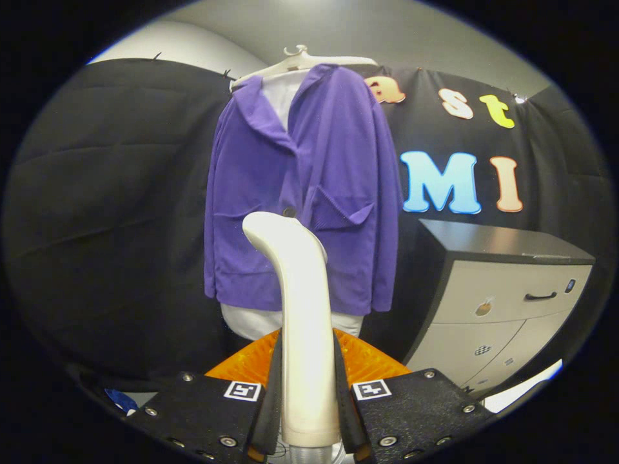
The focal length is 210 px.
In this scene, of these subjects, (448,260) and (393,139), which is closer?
(448,260)

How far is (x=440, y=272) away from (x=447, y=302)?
68mm

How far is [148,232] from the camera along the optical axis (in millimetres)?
682

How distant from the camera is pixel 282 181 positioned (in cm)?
35.9

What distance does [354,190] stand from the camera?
339mm

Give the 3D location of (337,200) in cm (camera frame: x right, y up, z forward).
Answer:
(4.6, 5.9, 34.4)

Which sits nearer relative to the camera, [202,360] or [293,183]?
[293,183]

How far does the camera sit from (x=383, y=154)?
335 mm

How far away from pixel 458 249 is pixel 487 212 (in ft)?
2.215

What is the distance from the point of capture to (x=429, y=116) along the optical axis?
2.426 ft

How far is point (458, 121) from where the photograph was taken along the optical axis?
68.2 cm

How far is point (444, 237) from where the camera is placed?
13.73 inches

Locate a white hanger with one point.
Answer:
(300,63)

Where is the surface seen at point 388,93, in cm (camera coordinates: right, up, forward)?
(40.0, 81.0, 79.4)

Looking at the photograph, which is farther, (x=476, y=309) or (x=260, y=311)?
(x=260, y=311)

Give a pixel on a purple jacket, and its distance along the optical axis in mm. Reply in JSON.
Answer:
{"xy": [306, 193], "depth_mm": 344}

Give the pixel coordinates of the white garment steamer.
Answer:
(303, 309)

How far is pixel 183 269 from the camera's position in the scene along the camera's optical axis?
0.835 meters

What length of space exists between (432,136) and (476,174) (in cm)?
27.7

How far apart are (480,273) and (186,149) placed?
113.4 cm
